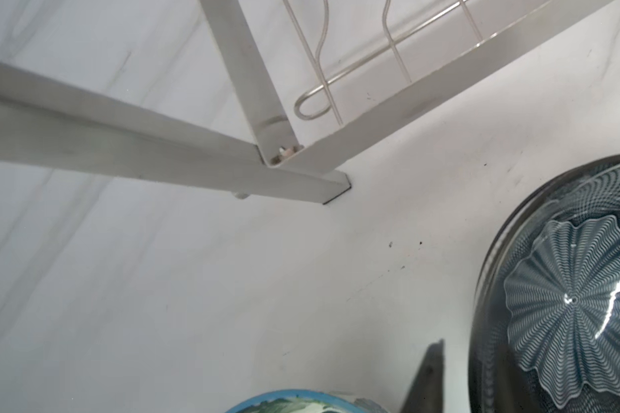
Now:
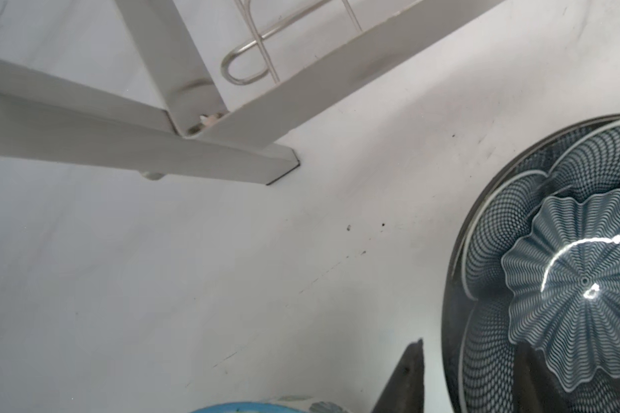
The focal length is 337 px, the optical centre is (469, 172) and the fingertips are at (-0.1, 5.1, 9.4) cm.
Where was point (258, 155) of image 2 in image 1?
[319, 179]
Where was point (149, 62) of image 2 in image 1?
[244, 105]
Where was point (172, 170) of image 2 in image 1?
[254, 192]
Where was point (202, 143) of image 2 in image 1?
[280, 170]
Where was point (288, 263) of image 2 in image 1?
[337, 274]
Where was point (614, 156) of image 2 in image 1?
[618, 187]
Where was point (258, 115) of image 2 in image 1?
[326, 150]
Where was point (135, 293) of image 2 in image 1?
[213, 293]
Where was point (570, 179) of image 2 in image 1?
[576, 205]
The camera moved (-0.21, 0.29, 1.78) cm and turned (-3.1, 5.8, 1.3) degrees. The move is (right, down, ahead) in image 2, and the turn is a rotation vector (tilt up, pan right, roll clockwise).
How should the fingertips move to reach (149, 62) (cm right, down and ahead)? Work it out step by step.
Same point in image 1: (244, 105)
Lens distortion: small
Without the rotation = (244, 105) rotated by (3.1, -5.8, -1.3) degrees = (186, 86)
Disparity in x = 186 − 149 = 37 px
Pixels from centre = 186 − 469 = -283 px
Depth = (focal length × move right − pixels from centre × move ahead) ÷ disparity = (337 × (-0.21) − (-283) × 1.78) ÷ 37 = (-70.77 − (-503.74)) ÷ 37 = 432.97 ÷ 37 = 11.7 cm
Right of the camera ≈ -11.2 cm
Down from the camera ≈ -3.6 cm
Offset = (right, down, depth) − fingertips = (-11.2, -3.6, 11.7) − (-0.1, 5.1, 9.4) = (-11.1, -8.7, 2.3) cm
Would closing now pinch that exact spot? no
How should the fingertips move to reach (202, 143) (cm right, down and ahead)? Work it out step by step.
Same point in image 1: (280, 170)
Lens distortion: small
Without the rotation = (280, 170) rotated by (3.1, -5.8, -1.3) degrees = (232, 156)
Disparity in x = 232 − 202 = 30 px
Pixels from centre = 232 − 469 = -237 px
Depth = (focal length × move right − pixels from centre × move ahead) ÷ disparity = (337 × (-0.21) − (-237) × 1.78) ÷ 30 = (-70.77 − (-421.86)) ÷ 30 = 351.09 ÷ 30 = 11.7 cm
Right of the camera = (x − centre x) × depth ÷ focal length = (202 − 469) × 11.7 ÷ 337 = -9.3 cm
Down from the camera = (y − centre y) × depth ÷ focal length = (143 − 172) × 11.7 ÷ 337 = -1.0 cm
Offset = (right, down, depth) − fingertips = (-9.3, -1.0, 11.7) − (-0.1, 5.1, 9.4) = (-9.2, -6.1, 2.3) cm
Would closing now pinch that exact spot? no
